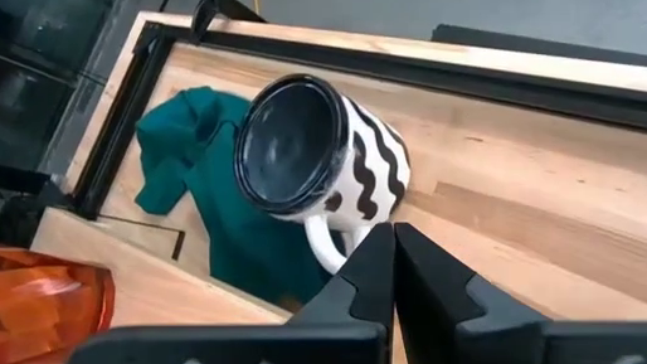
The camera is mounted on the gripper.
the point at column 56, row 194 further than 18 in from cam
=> Yep
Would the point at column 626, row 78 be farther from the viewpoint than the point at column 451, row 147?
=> Nope
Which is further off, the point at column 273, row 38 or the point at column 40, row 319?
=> point at column 273, row 38
